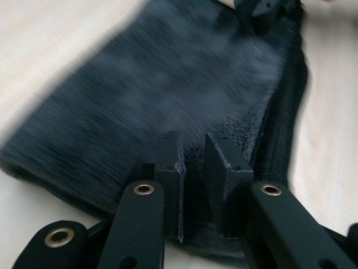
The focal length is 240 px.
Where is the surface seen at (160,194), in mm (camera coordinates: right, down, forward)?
(-5, 17, 70)

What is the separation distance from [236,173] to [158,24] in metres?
0.175

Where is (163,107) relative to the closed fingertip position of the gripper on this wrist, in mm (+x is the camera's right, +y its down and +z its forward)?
(-17, -27, 60)

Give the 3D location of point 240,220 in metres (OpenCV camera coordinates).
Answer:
(0.020, 0.027, 0.078)

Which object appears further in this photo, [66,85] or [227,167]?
[66,85]

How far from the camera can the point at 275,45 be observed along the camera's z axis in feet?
0.775

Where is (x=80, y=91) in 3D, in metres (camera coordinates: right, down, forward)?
(-0.064, -0.028, 0.156)

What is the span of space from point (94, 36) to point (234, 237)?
193 mm

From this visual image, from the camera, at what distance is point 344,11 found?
1.051ft

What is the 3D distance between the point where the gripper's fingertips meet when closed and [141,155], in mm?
40

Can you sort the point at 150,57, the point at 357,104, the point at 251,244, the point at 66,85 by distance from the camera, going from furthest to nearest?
the point at 357,104 → the point at 150,57 → the point at 66,85 → the point at 251,244

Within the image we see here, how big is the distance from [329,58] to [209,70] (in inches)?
5.78

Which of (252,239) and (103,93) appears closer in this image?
(252,239)

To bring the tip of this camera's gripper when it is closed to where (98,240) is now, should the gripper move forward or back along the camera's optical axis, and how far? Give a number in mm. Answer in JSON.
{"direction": "back", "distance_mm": 50}

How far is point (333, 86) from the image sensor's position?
0.234 meters

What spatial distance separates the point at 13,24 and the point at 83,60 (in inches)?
3.05

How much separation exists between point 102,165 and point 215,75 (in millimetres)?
120

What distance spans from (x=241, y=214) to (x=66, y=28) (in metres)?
0.205

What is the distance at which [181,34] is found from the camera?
21.2cm

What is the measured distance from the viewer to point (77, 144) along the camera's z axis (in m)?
0.122

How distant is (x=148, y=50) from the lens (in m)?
0.194

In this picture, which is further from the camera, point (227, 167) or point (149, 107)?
point (149, 107)

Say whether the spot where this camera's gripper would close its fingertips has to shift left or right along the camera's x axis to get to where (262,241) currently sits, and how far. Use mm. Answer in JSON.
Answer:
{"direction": "right", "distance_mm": 17}

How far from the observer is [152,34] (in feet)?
0.665

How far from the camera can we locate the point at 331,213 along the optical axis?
0.536 ft

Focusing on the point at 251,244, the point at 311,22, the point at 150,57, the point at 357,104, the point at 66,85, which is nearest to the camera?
the point at 251,244

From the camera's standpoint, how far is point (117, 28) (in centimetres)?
21.4
